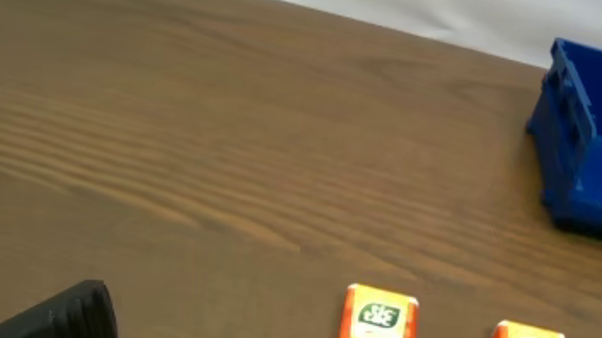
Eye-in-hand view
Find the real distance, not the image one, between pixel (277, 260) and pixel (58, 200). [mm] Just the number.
131
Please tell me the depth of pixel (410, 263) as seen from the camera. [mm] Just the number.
336
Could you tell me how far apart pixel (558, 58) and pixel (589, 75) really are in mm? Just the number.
56
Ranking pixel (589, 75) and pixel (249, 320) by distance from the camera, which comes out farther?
pixel (589, 75)
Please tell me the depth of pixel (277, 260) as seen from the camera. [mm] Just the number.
326
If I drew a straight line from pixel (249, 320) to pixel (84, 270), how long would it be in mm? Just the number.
89
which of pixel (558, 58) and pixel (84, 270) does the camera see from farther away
pixel (558, 58)
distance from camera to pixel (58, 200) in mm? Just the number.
341
